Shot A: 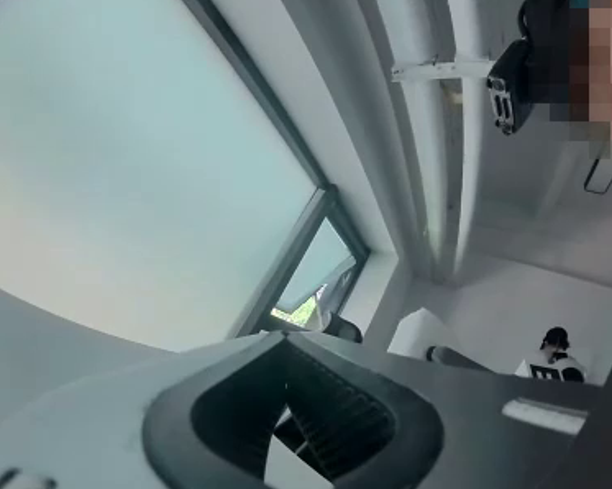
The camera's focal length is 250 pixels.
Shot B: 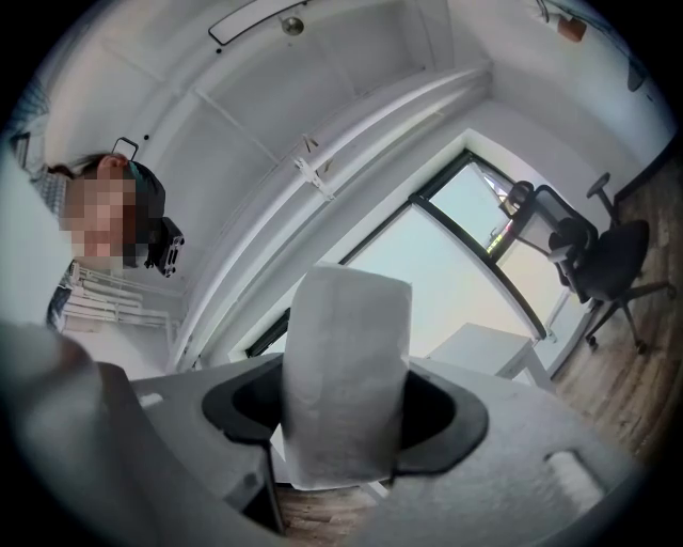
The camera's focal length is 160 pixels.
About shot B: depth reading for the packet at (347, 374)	7 cm
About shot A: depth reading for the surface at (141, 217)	76 cm
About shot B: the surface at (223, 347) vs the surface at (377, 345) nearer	the surface at (377, 345)
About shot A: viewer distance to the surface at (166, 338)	97 cm
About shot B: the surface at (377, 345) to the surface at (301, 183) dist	105 cm
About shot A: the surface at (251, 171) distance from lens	109 cm
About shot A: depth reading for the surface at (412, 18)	57 cm
